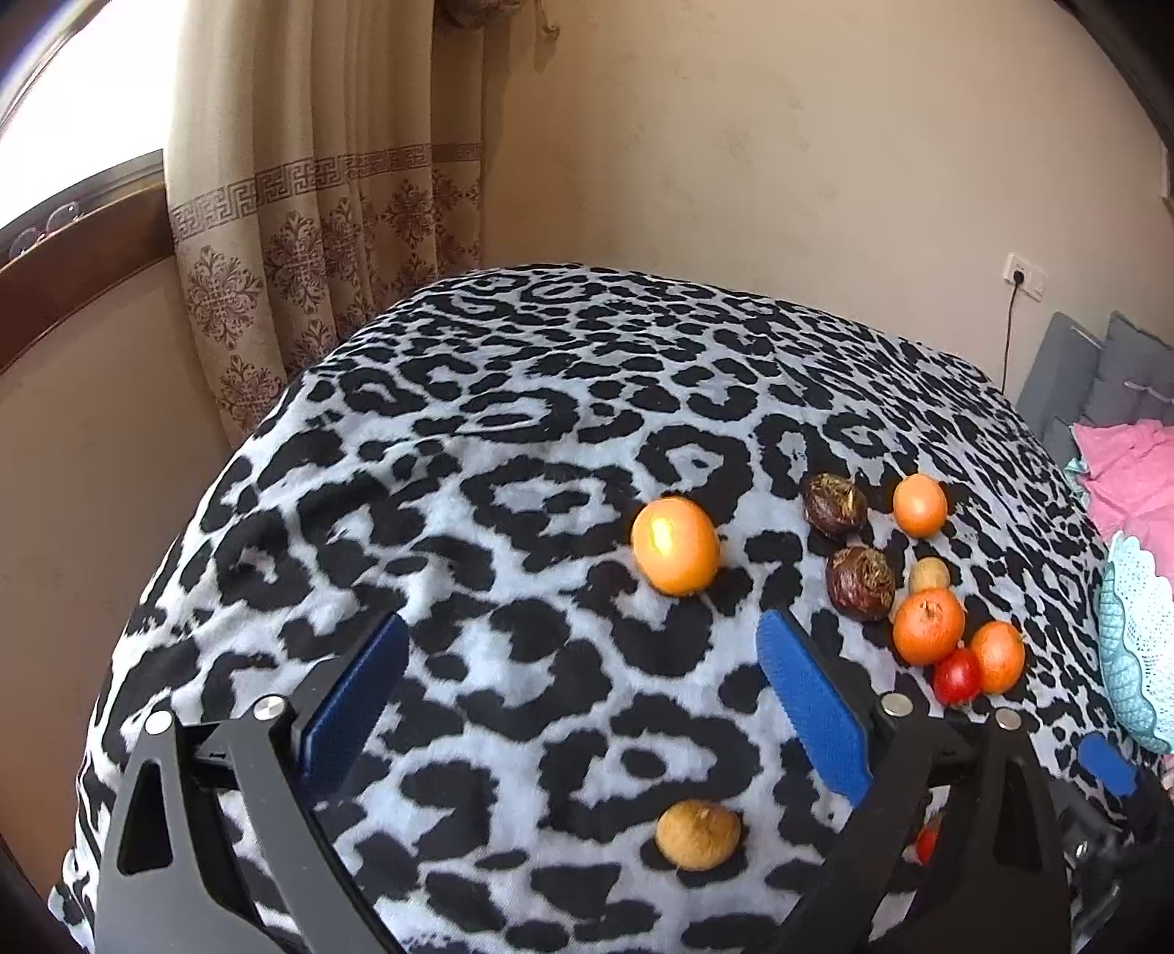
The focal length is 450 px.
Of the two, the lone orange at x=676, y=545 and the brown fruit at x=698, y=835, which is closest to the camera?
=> brown fruit
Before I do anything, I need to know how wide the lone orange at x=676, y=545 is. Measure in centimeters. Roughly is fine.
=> 4
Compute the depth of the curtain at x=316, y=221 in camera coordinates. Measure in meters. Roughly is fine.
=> 0.44
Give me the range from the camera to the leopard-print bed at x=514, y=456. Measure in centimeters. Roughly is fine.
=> 24
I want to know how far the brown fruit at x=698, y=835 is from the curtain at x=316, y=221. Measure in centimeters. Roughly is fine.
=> 68
